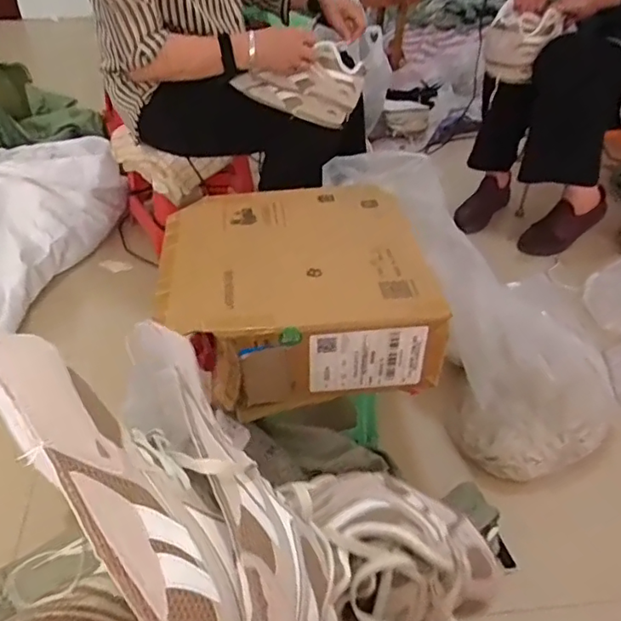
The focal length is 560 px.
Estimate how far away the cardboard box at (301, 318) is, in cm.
87.2
